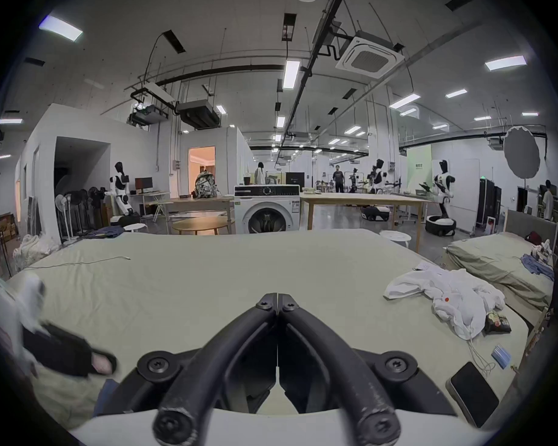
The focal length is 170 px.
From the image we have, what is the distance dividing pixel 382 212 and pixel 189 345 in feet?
14.584

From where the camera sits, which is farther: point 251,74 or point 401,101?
point 251,74

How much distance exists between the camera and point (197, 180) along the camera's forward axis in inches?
66.23

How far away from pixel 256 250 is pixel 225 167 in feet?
20.007

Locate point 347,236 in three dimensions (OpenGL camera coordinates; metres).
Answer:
(0.400, -0.077, -0.960)

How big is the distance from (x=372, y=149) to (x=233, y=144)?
545.3 centimetres

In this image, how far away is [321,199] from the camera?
5.092 ft

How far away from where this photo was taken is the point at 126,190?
9.359ft

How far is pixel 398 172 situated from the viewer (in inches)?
216.76

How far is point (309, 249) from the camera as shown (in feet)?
2.549

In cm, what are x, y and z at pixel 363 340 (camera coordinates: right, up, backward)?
(17.2, -24.1, -27.2)

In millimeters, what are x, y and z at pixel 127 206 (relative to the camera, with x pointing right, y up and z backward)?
(-3349, 343, -2817)

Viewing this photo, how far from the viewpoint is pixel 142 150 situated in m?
4.353

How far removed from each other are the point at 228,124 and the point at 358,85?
664.8cm

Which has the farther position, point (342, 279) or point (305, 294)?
point (342, 279)

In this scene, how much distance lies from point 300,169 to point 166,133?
609.7cm

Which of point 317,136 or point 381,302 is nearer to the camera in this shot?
point 381,302

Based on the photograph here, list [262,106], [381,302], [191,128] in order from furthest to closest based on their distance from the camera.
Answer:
1. [262,106]
2. [191,128]
3. [381,302]

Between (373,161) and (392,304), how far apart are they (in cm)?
698.0

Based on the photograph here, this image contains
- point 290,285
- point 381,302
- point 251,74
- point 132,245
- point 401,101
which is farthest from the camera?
point 251,74

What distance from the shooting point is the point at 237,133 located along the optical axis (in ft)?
19.654

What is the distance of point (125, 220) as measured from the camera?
266.8 cm

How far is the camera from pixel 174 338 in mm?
267
